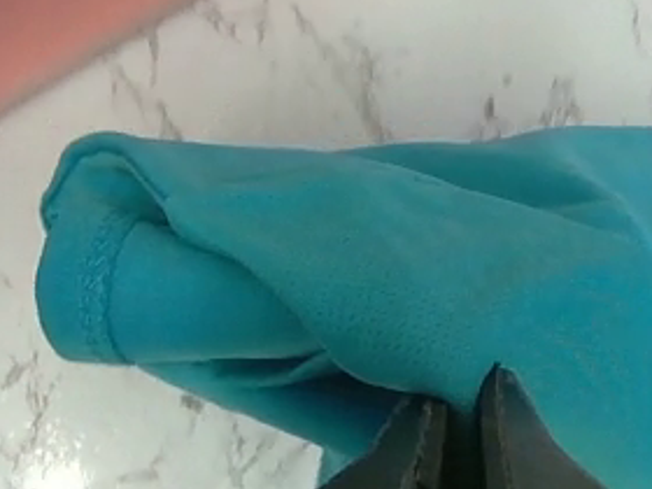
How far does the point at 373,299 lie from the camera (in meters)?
0.15

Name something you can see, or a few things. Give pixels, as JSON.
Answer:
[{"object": "teal-blue t-shirt", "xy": [648, 324]}]

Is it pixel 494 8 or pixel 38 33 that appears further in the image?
pixel 494 8

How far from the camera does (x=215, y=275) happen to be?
164 millimetres

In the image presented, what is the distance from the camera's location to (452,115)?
0.45 meters

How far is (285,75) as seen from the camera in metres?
0.45

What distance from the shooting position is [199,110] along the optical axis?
0.44m

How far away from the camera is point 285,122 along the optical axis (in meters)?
0.44

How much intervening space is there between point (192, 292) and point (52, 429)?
0.26 meters

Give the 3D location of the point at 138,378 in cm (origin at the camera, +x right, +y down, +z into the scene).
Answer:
(-7.9, 5.8, 40.7)

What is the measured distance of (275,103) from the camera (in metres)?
0.44

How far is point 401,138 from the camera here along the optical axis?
1.467ft

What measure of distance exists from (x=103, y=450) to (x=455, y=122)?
0.22m

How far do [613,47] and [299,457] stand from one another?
26.7cm

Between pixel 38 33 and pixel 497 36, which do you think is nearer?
pixel 38 33

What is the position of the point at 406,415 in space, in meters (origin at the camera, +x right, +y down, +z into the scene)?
(0.011, 0.023, 0.119)

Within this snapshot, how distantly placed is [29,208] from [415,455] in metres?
0.34
